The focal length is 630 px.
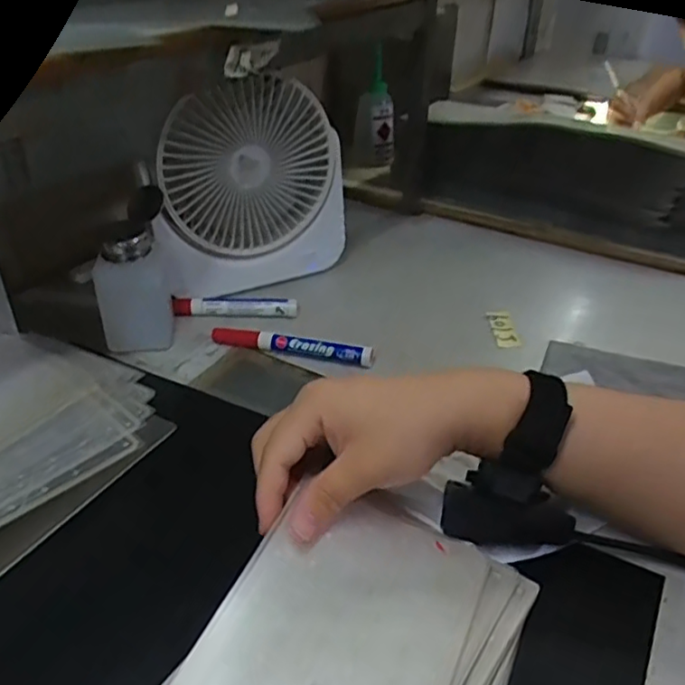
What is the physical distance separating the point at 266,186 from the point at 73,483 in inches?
12.83

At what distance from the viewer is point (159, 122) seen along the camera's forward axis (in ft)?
1.682

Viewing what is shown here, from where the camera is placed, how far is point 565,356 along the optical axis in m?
0.527

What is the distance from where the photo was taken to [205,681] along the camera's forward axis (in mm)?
286

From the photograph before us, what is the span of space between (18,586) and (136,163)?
0.345 metres

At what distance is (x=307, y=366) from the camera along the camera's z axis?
0.526 m

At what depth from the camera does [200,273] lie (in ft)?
1.953

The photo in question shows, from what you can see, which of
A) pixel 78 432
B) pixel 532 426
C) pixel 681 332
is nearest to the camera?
pixel 532 426

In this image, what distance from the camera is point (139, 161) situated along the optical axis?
0.538 meters

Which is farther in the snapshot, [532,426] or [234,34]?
[234,34]

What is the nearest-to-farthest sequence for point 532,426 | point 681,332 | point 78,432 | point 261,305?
point 532,426 → point 78,432 → point 261,305 → point 681,332

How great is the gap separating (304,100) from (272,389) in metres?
0.257

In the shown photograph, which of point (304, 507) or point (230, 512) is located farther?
point (230, 512)

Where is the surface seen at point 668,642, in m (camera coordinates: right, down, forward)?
(0.168, 0.155, 0.323)

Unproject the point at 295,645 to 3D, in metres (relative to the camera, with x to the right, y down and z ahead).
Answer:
(-0.023, 0.147, 0.304)

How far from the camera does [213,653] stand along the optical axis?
0.296 metres

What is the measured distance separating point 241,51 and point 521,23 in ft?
4.003

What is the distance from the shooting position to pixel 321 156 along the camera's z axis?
1.983 ft

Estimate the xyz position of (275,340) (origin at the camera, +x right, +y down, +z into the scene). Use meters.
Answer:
(-0.058, -0.002, 0.535)

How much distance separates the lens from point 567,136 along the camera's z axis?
0.750 metres

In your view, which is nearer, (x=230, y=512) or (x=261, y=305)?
(x=230, y=512)

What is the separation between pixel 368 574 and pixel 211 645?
0.088 m

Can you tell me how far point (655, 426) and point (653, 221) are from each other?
1.407 ft
